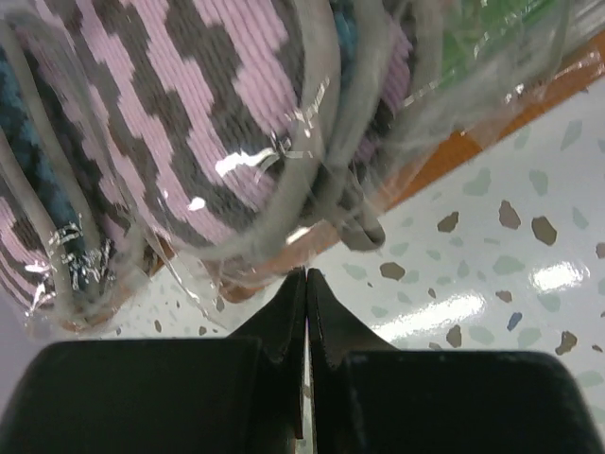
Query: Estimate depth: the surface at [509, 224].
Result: approximately 0.253 m
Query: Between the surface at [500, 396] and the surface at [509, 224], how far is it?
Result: approximately 0.254 m
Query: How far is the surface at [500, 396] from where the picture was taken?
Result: approximately 0.031 m
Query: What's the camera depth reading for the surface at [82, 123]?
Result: approximately 0.177 m
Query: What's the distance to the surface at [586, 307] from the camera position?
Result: approximately 0.242 m
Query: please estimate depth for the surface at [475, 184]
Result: approximately 0.258 m
